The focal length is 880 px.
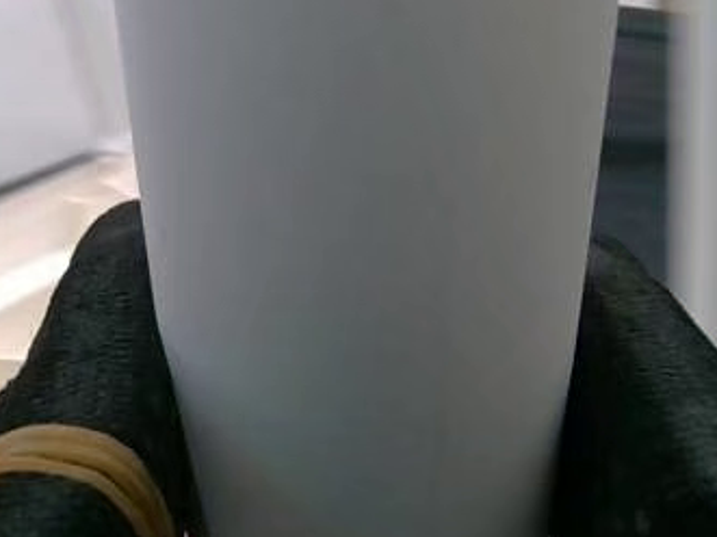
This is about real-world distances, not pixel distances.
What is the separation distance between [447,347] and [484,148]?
1.3 cm

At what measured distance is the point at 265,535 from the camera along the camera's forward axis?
6.8cm

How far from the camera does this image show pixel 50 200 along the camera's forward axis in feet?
2.02

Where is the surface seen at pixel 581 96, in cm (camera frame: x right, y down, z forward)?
(1.4, -1.1, 6.0)

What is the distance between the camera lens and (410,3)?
52 millimetres

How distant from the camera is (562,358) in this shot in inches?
2.63

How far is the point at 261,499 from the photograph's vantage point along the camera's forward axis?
0.07 metres

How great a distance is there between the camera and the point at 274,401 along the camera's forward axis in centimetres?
6.1

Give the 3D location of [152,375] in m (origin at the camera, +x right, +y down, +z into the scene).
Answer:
(-0.015, 0.008, 0.063)

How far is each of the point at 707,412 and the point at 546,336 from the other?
1.1 cm

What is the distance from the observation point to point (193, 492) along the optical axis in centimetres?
7.0

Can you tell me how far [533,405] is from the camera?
6.6 centimetres

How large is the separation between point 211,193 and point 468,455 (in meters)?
0.03

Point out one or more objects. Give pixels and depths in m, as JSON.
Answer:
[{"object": "leg", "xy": [369, 154], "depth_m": 0.054}]
